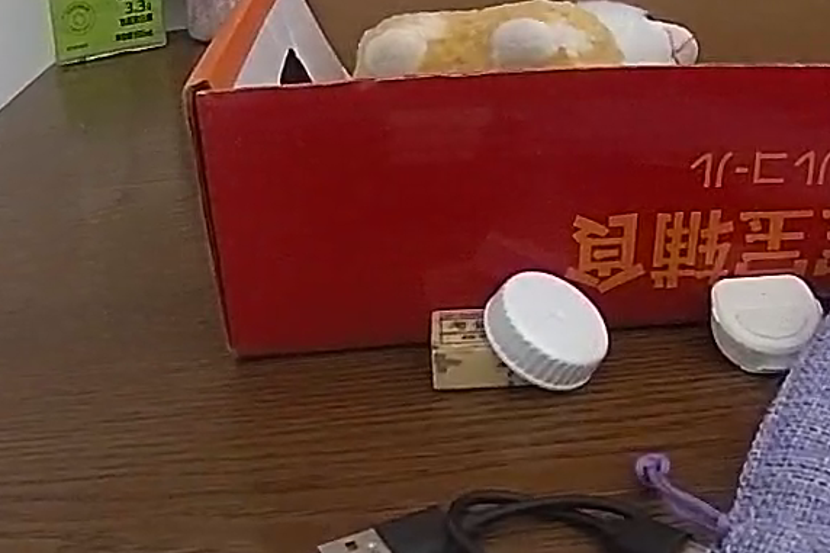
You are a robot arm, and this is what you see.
Input: If one arm comes in from the left edge of the photo and another from the right, which arm is farther from the white cap near (544, 328), left or right?
A. right
B. left
Output: B. left
Input: Which way should the camera turn, right or left, for the white cap near (544, 328) to still be visible after whatever is at the centre of the current view has left the frame?
A. left
B. right
Output: B. right
